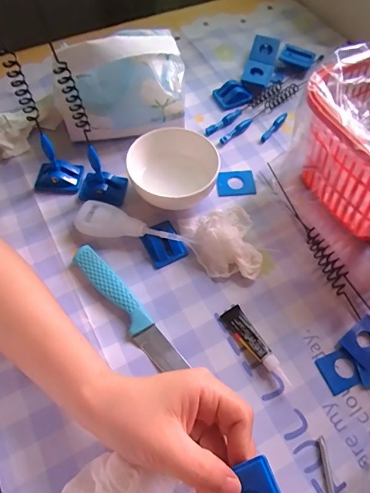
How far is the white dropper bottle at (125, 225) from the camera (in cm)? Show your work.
Opposite edges: (77, 214), (191, 242)
Actual size ~ 11.3 cm
Apparent size = sqrt((191 - 77)**2 + (242 - 214)**2) = 117 px
Focal length ~ 380 px
Distance from the camera = focal length * actual size / apparent size = 380 * 11.3 / 117 = 36.7 cm
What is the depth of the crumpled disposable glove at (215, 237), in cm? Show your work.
Opposite edges: (230, 205), (253, 280)
Actual size ~ 7.5 cm
Apparent size = sqrt((253 - 230)**2 + (280 - 205)**2) = 78 px
Distance from the camera = focal length * actual size / apparent size = 380 * 7.5 / 78 = 36.5 cm
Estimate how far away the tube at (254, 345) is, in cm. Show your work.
Opposite edges: (230, 308), (286, 386)
Actual size ~ 8.3 cm
Apparent size = sqrt((286 - 230)**2 + (386 - 308)**2) = 96 px
Distance from the camera = focal length * actual size / apparent size = 380 * 8.3 / 96 = 32.9 cm
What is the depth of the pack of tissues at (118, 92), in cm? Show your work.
Opposite edges: (52, 84), (183, 84)
Actual size ~ 13.9 cm
Apparent size = 183 - 52 = 131 px
Distance from the camera = focal length * actual size / apparent size = 380 * 13.9 / 131 = 40.3 cm
